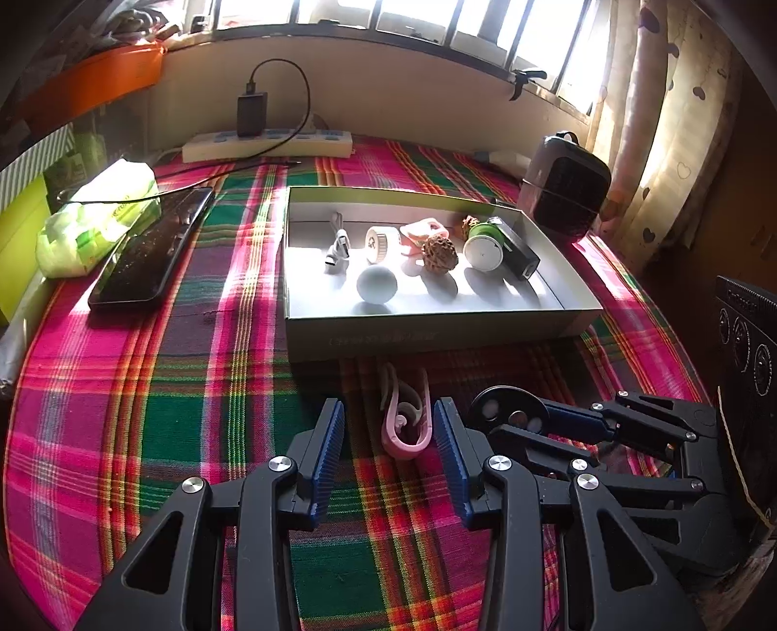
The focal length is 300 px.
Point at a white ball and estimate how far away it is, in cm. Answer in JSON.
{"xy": [376, 286], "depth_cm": 18.4}
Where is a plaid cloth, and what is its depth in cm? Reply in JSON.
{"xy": [146, 389], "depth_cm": 12.5}
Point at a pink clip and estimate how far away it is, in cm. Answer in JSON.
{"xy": [406, 417], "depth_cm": 15.1}
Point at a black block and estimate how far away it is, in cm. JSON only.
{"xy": [517, 249], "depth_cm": 24.5}
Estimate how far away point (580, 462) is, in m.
0.098
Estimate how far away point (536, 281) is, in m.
0.262
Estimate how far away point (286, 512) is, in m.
0.063
